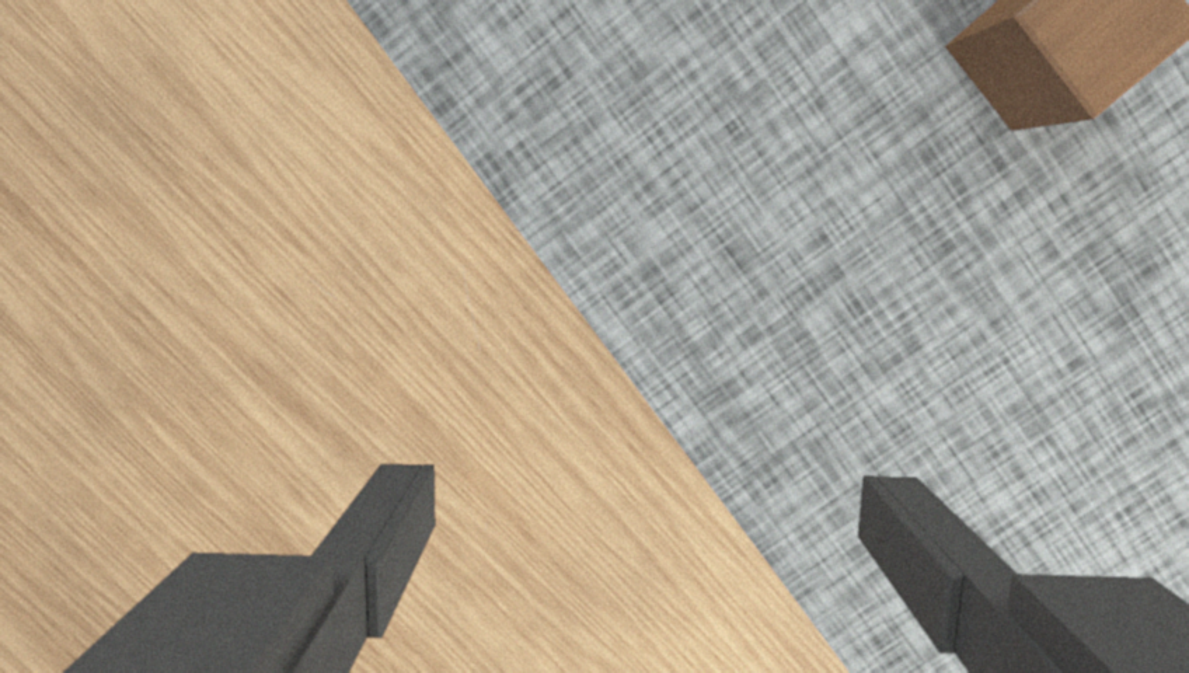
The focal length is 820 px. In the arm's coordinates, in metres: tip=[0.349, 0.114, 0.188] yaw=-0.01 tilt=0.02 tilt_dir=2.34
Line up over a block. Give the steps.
Block: at (1066, 55)
Spot straight below the gripper: (631, 346)
Gap right in the picture ≈ 0.118 m
Gap up in the picture ≈ 0.097 m
Picture right, in the arm's axes = (cos(yaw), sin(yaw)) = (cos(-0.01), sin(-0.01)) = (1.000, -0.010)
Picture up, in the arm's axes = (-sin(yaw), cos(yaw)) = (0.010, 1.000)
Move = gap right * picture right + gap up * picture up = 0.118 * (1.000, -0.010) + 0.097 * (0.010, 1.000) = (0.119, 0.096) m
Goal = tip + move = (0.349, 0.114) + (0.119, 0.096) = (0.468, 0.210) m
Distance to move = sqrt(0.119^2 + 0.096^2) = 0.153 m
Already lined up (within 0.02 m)? 0.153 >= 0.02, so no
